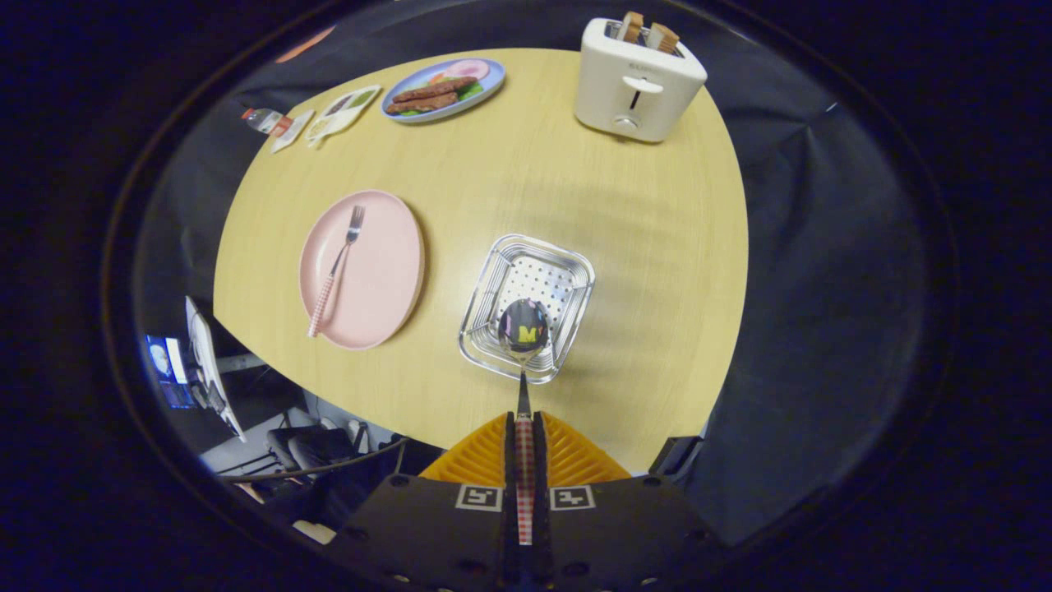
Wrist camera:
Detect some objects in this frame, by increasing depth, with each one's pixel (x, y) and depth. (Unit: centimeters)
1. silver metal basket: [516, 266]; 26.5 cm
2. pink plate: [376, 285]; 27.6 cm

